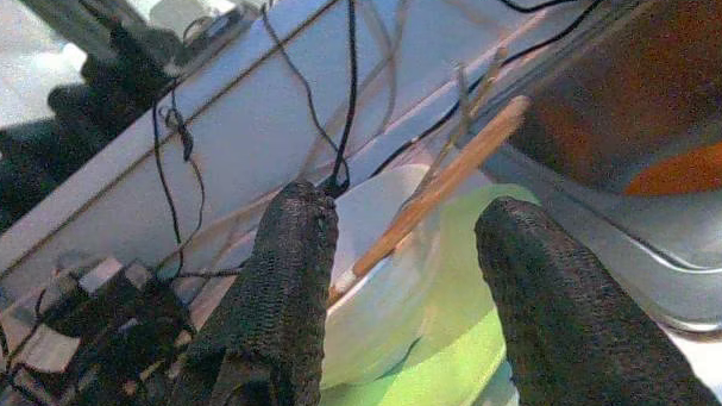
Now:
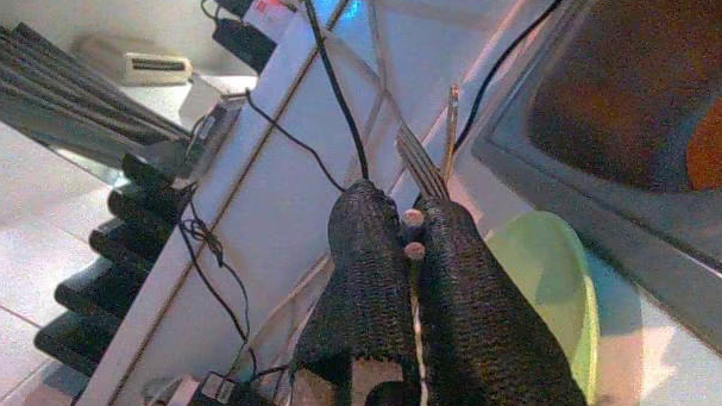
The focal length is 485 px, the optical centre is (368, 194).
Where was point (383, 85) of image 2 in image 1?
[393, 49]
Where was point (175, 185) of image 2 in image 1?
[166, 69]
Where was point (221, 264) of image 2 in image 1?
[187, 159]
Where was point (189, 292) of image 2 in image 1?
[139, 177]
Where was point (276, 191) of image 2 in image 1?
[259, 110]
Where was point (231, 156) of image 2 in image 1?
[227, 63]
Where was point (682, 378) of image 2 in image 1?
hidden
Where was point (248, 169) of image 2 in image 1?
[239, 81]
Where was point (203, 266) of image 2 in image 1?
[165, 156]
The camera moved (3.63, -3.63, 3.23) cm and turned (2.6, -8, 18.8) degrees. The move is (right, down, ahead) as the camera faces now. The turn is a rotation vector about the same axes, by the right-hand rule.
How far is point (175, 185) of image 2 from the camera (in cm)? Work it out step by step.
In image 1: (166, 69)
Lens distortion: small
With the camera's turn undone = (166, 69) rotated by (-2.6, 8, -18.8) degrees = (218, 154)
Disparity in x = 218 - 175 = 43 px
Pixels from centre = 218 - 368 = -150 px
Depth = (focal length × move right - pixels from centre × move ahead) / disparity = (485 × 3.63 - (-150) × 3.23) / 43 = (1760.55 - (-484.5)) / 43 = 2245.05 / 43 = 52.2 cm
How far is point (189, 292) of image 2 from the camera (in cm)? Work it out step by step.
In image 1: (139, 177)
Lens distortion: small
With the camera's turn undone = (139, 177) rotated by (-2.6, 8, -18.8) degrees = (225, 259)
Disparity in x = 225 - 189 = 36 px
Pixels from centre = 225 - 368 = -143 px
Depth = (focal length × move right - pixels from centre × move ahead) / disparity = (485 × 3.63 - (-143) × 3.23) / 36 = (1760.55 - (-461.89)) / 36 = 2222.44 / 36 = 61.7 cm
